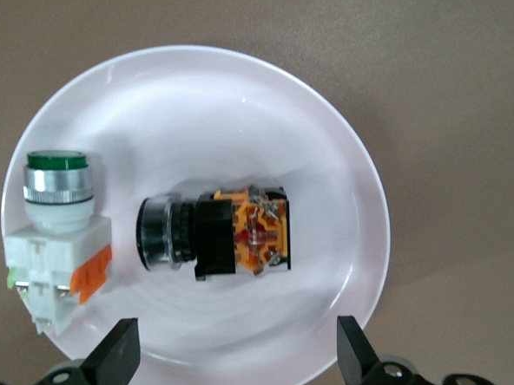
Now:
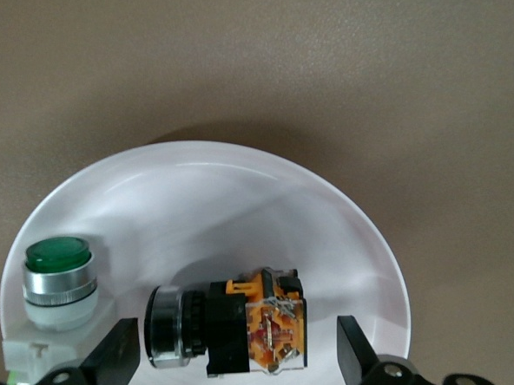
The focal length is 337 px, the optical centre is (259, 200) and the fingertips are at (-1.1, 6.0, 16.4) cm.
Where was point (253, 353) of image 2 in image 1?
[239, 254]
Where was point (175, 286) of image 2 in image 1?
[166, 197]
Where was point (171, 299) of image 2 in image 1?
[161, 205]
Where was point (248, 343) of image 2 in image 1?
[234, 244]
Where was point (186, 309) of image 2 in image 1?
[175, 215]
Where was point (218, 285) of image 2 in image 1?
[206, 195]
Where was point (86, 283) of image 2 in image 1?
[83, 187]
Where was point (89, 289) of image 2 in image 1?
[86, 195]
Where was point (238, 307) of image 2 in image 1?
[225, 212]
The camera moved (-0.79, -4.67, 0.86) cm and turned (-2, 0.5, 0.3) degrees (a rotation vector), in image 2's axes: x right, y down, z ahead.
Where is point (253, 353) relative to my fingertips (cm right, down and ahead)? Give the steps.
In image 1: (239, 254)
Lens distortion: small
Corrected for the turn = (239, 254) rotated by (2, -0.5, -0.3) degrees = (236, 242)
Disparity in y = 242 - 353 = -111 px
Pixels from centre = 242 - 200 = 42 px
Depth = (focal length * move down - pixels from centre * move ahead) / disparity = (337 * (-4.67) - 42 * 0.86) / (-111) = (-1573.79 - 36.12) / (-111) = -1609.91 / (-111) = 14.5 cm
Right of the camera = (x - centre x) * depth / focal length = (253 - 259) * 14.5 / 337 = -0.3 cm
Down from the camera = (y - centre y) * depth / focal length = (353 - 200) * 14.5 / 337 = 6.6 cm
Offset = (right, down, depth) - fingertips = (-0.3, 6.6, 14.5) - (-1.1, 6.0, 16.4) = (0.8, 0.6, -1.9) cm
Between the fingers? yes
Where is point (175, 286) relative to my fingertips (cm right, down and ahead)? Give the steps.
In image 1: (166, 197)
Lens distortion: small
Corrected for the turn = (166, 197) rotated by (2, -0.5, -0.3) degrees = (163, 186)
Disparity in y = 186 - 286 = -100 px
Pixels from centre = 186 - 200 = -14 px
Depth = (focal length * move down - pixels from centre * move ahead) / disparity = (337 * (-4.67) - (-14) * 0.86) / (-100) = (-1573.79 - (-12.04)) / (-100) = -1561.75 / (-100) = 15.6 cm
Right of the camera = (x - centre x) * depth / focal length = (175 - 259) * 15.6 / 337 = -3.9 cm
Down from the camera = (y - centre y) * depth / focal length = (286 - 200) * 15.6 / 337 = 4.0 cm
Offset = (right, down, depth) - fingertips = (-3.9, 4.0, 15.6) - (-1.1, 6.0, 16.4) = (-2.8, -2.0, -0.8) cm
Between the fingers? no
